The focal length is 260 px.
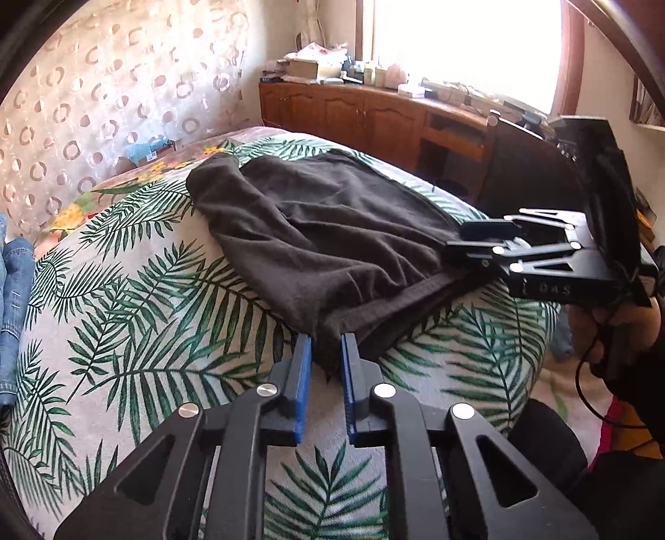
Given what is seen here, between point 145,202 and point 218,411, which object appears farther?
point 145,202

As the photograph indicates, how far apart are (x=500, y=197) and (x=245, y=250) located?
0.729 m

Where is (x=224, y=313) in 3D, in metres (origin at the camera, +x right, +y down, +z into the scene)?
(-0.062, 0.020, 0.147)

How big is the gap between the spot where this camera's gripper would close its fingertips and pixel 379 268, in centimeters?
5.1

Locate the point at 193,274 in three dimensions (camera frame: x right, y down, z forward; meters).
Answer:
(-0.095, -0.004, 0.167)

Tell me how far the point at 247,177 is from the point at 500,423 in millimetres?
285

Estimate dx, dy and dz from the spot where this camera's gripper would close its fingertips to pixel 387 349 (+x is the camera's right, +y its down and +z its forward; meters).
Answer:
(0.033, 0.003, 0.003)

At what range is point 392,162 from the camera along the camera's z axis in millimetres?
1174

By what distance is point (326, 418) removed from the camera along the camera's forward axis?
109 mm

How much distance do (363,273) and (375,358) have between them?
45 millimetres

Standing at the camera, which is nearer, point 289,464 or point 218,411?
point 218,411

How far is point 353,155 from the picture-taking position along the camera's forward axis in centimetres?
26.5

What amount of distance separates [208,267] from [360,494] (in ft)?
0.552

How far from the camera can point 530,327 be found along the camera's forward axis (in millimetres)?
140

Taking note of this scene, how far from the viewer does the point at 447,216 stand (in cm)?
17.9

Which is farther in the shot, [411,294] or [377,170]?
[377,170]

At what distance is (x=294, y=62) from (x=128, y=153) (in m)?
1.210

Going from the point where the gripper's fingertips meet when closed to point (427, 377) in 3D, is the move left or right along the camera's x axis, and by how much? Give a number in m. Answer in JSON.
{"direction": "right", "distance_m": 0.054}

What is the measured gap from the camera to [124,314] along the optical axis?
0.141 meters

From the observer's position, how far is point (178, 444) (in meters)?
0.050

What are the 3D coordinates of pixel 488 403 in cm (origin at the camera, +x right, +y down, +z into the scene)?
(8.9, 6.8, 11.0)

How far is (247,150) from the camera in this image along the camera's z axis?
319 millimetres

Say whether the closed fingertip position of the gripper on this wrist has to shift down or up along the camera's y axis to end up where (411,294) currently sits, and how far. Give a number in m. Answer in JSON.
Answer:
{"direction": "up", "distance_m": 0.027}

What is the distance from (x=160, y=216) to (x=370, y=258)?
21.4 cm

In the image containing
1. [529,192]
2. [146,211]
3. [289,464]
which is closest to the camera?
[289,464]

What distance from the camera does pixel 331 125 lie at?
4.225ft

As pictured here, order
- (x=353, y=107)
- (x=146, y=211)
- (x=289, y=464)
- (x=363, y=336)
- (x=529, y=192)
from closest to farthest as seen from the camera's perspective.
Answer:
(x=289, y=464), (x=363, y=336), (x=146, y=211), (x=529, y=192), (x=353, y=107)
